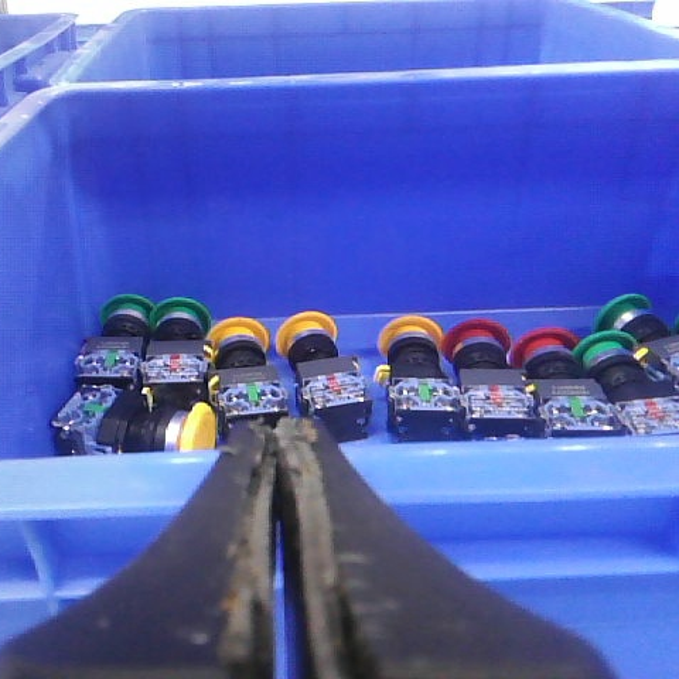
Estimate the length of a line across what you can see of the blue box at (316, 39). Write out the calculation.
Actual size ≈ 41.3 cm
Edges: (84, 46), (655, 29)
Size in the image = √((655 − 84)² + (46 − 29)²) = 571 px
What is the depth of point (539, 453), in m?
0.14
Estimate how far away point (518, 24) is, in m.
0.68
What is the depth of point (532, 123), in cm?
41.0
